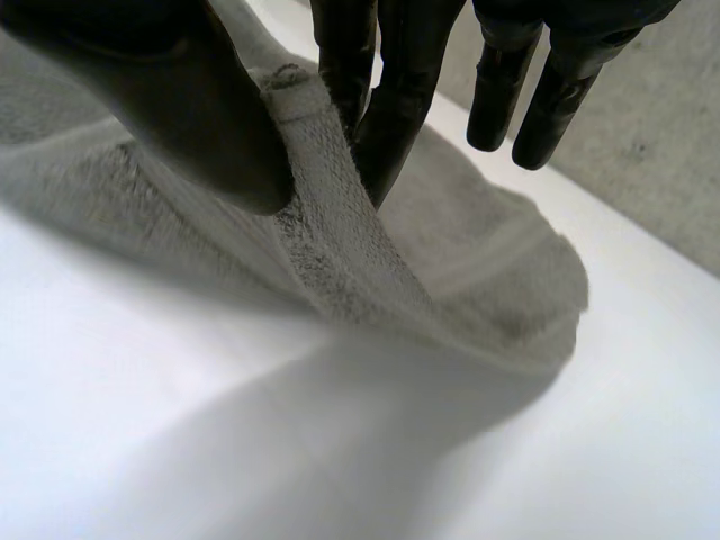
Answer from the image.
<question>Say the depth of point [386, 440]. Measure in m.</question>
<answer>about 0.200 m</answer>
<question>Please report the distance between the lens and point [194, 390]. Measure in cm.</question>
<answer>about 18.7 cm</answer>
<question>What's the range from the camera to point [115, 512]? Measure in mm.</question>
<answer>about 150 mm</answer>
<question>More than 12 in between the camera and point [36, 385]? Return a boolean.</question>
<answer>false</answer>
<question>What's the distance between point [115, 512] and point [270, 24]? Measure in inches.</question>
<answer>about 27.2 in</answer>
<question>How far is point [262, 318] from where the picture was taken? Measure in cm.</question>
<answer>about 22.5 cm</answer>
